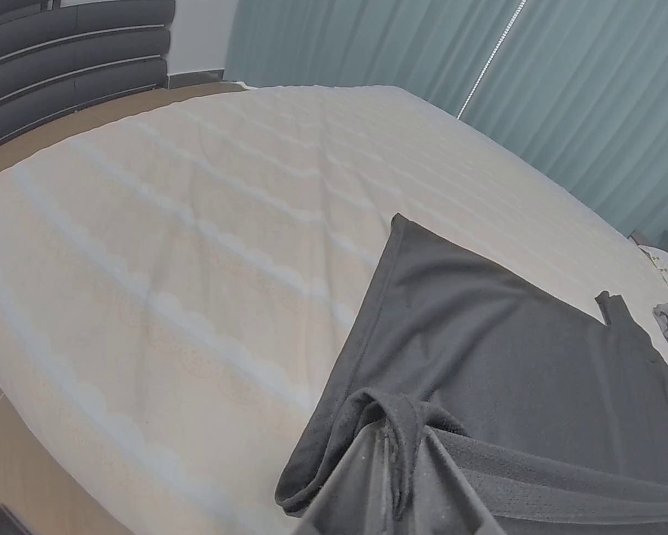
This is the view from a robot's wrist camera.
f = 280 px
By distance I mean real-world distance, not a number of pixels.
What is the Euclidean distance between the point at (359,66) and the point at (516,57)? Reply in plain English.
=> The distance is about 84.9 centimetres.
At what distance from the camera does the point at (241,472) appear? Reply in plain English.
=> That's 13.0 centimetres.
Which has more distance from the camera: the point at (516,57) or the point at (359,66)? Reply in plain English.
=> The point at (359,66) sits farther back.
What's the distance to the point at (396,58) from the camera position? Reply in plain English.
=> Close to 132.7 centimetres.
